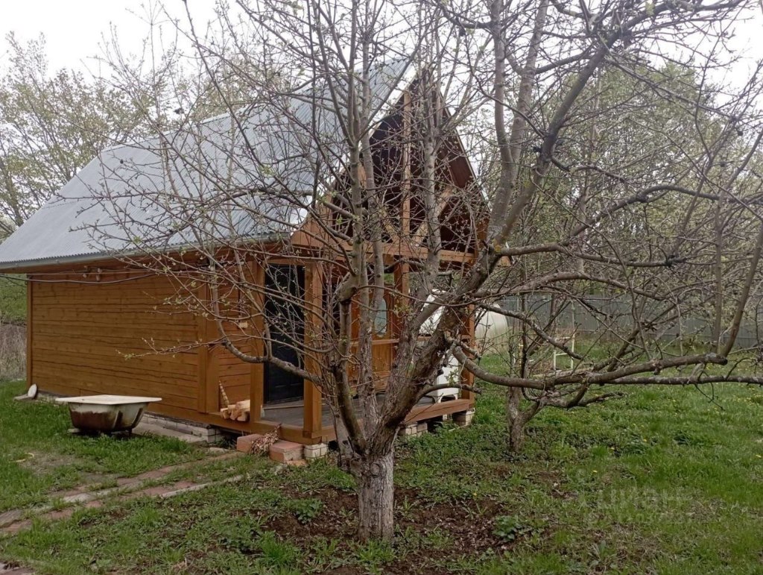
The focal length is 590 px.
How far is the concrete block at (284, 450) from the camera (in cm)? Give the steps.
Opposite edges: (269, 452), (303, 452)
Physical span ≈ 37.0 cm
Apparent span = 303 − 269 = 34 px
Distance = focal length × physical span / apparent span = 590 × 37.0 / 34 = 642.1 cm
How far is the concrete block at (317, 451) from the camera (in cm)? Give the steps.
Opposite edges: (303, 453), (328, 450)
Physical span ≈ 27.2 cm
Apparent span = √((328 − 303)² + (453 − 450)²) = 25 px
Distance = focal length × physical span / apparent span = 590 × 27.2 / 25 = 641.9 cm
